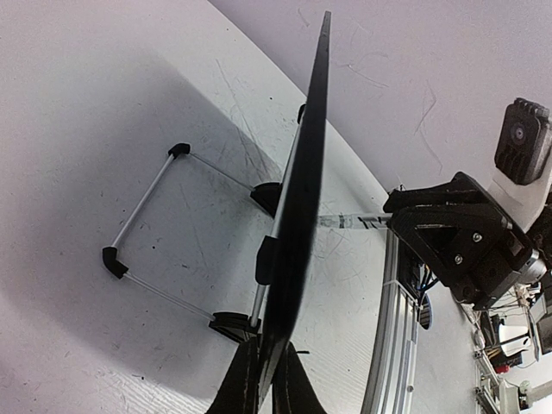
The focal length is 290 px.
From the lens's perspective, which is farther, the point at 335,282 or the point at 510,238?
the point at 335,282

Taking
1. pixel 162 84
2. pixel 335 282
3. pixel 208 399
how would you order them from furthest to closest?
pixel 335 282 > pixel 162 84 > pixel 208 399

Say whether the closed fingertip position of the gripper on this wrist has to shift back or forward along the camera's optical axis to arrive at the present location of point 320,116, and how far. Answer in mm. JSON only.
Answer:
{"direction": "back", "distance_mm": 18}

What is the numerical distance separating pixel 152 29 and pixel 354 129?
18.30 inches

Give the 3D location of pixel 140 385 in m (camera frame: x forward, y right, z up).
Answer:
(0.167, -0.091, -0.130)

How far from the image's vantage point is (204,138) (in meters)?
0.332

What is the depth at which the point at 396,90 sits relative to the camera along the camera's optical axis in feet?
1.797

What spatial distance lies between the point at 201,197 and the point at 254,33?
1.580 ft

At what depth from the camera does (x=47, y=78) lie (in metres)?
0.218

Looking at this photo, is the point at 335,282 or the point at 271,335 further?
the point at 335,282

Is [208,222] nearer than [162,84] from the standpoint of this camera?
Yes

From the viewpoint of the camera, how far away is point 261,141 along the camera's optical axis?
0.407 metres

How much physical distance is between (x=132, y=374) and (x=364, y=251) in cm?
38.9

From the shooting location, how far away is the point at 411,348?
0.395m

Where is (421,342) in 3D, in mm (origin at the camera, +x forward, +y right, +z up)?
(434, 272, -251)

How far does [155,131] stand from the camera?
0.942 feet

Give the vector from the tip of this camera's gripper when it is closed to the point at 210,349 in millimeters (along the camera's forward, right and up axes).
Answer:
(124, -49, -70)

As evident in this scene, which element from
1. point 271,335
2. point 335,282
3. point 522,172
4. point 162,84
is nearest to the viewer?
point 271,335

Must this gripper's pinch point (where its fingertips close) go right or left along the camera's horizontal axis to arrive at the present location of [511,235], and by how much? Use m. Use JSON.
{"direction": "right", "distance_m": 0.173}

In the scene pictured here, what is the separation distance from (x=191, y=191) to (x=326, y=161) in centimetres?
29.7

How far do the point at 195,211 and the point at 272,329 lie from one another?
0.226m

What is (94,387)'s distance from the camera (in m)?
0.146

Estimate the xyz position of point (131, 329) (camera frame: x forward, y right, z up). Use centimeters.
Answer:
(18.5, -10.0, -9.4)

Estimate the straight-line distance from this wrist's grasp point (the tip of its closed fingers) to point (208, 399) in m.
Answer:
0.152

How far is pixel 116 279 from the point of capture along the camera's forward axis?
19.6 centimetres

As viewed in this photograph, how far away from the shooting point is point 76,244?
18.5 cm

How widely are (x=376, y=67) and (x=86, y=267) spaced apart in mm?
599
